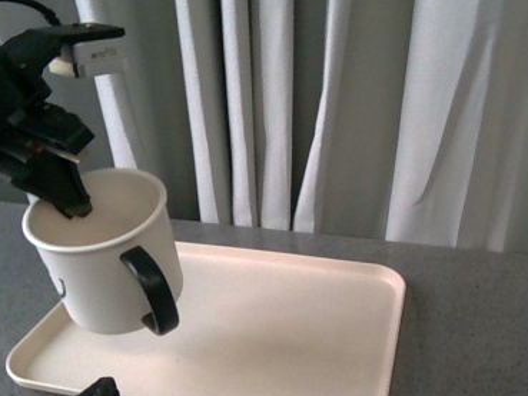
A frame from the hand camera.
The estimated width of the mug at <110, 259> is 9 centimeters.
